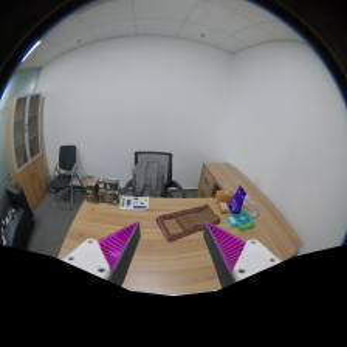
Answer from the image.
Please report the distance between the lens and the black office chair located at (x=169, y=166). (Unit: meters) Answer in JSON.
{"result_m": 1.48}
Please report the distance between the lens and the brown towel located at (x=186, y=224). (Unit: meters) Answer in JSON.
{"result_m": 0.73}
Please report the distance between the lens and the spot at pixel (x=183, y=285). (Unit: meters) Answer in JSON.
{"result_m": 0.41}
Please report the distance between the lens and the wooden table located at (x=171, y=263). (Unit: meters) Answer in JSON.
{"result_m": 0.51}
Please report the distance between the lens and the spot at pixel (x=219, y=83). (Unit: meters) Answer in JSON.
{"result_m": 1.65}
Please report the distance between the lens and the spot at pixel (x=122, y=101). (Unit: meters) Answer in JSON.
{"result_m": 1.56}
